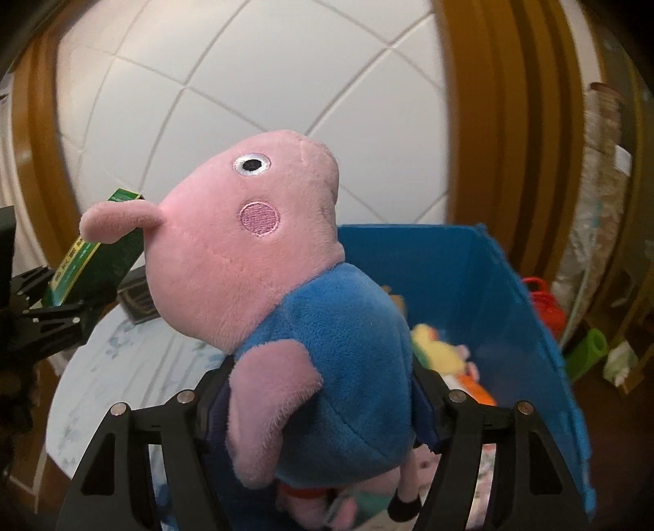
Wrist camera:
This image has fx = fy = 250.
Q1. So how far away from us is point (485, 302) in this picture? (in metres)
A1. 0.397

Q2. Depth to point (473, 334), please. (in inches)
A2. 17.4

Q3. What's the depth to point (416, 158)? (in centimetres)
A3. 62.9

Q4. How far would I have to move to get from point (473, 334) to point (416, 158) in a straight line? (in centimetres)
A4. 49.8

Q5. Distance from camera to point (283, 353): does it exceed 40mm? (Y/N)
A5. Y

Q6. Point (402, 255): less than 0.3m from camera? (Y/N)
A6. N

